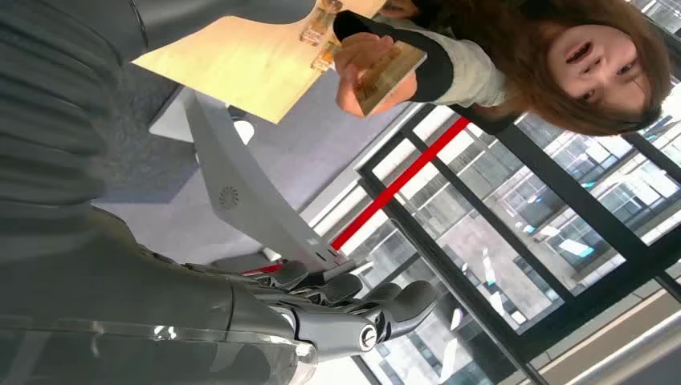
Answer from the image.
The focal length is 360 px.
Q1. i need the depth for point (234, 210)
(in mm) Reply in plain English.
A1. Point (234, 210) has a depth from the camera of 1607 mm.

